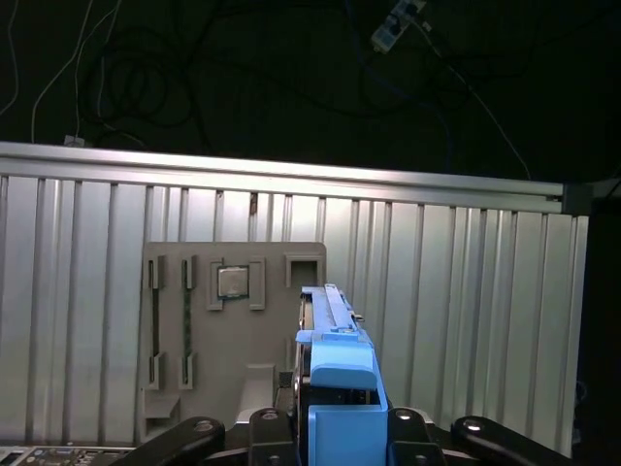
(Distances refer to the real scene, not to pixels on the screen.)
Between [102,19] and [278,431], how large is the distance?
1.491 m

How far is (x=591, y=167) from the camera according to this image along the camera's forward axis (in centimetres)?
133.7

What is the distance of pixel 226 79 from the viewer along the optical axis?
48.64 inches

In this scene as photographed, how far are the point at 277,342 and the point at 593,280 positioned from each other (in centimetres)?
130.8

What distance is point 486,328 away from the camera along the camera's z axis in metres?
0.468

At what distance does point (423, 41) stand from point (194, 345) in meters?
1.254

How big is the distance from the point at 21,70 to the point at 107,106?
28.6cm

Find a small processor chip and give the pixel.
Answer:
(231, 281)

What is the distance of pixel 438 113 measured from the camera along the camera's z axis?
1289 millimetres

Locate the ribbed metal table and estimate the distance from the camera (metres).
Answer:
(466, 320), 0.467 metres

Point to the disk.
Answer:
(333, 325)

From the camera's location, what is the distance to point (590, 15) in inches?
51.71

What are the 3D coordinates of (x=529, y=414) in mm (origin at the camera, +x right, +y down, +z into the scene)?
(273, 219, 474)

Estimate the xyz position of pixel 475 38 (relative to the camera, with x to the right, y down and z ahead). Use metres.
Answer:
(0.560, -0.677, 1.286)

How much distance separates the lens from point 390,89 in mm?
1273

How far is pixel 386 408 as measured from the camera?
102mm

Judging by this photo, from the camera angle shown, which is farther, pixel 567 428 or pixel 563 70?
pixel 563 70

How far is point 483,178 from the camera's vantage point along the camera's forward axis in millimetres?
461

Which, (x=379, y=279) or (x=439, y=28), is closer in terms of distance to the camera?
(x=379, y=279)

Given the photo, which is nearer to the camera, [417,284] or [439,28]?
[417,284]

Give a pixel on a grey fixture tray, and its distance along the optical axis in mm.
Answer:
[183, 330], 424 mm
